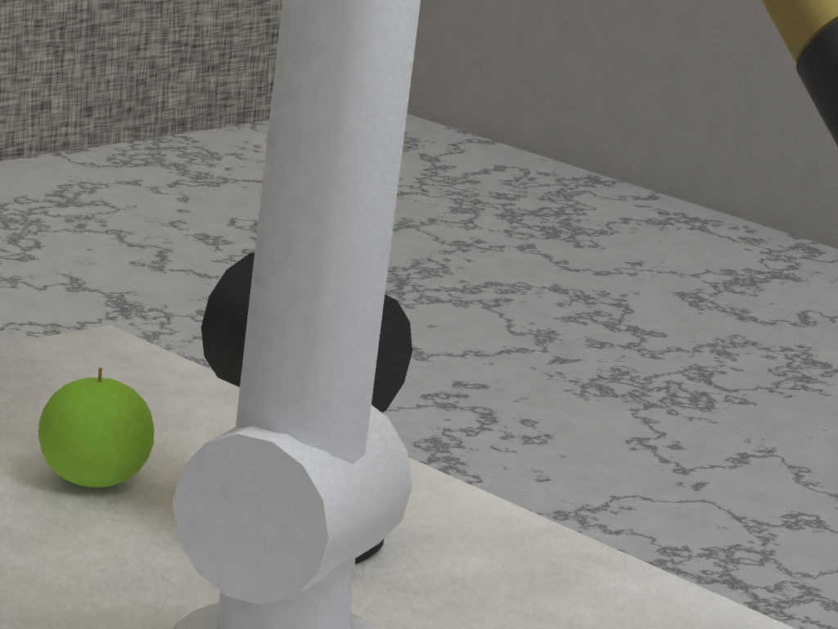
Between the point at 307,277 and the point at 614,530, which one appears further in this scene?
the point at 614,530

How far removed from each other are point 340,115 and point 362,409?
19.1 centimetres

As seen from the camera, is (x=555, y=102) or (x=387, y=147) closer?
(x=387, y=147)

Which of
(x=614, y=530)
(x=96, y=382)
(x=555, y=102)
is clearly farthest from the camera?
(x=555, y=102)

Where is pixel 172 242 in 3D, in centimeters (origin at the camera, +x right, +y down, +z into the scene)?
(-40.7, -11.9, 596.0)

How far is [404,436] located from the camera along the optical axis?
16.736 ft

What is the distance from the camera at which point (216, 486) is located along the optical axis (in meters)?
2.190

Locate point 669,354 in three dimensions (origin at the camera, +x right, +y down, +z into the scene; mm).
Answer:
(387, 61, 5595)

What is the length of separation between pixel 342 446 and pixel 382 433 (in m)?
0.059

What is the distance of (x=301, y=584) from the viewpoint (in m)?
2.179

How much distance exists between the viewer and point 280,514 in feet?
7.134

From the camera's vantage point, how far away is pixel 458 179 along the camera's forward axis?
6.515m

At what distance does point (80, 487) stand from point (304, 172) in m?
0.537

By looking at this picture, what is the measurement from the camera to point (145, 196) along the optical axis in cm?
621.7

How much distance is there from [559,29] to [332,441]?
452.5cm

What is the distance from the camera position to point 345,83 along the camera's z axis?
83.24 inches

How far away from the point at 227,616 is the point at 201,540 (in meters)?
0.060

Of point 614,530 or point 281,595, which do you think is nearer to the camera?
point 281,595

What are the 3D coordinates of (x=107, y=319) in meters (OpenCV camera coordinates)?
(-0.475, 0.007, 5.518)

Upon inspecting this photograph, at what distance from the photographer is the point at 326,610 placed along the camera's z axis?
7.294 feet

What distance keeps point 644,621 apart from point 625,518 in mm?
2417

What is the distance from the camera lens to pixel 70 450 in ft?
8.405

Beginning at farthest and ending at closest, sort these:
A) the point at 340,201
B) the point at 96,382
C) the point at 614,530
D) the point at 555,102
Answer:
the point at 555,102 → the point at 614,530 → the point at 96,382 → the point at 340,201
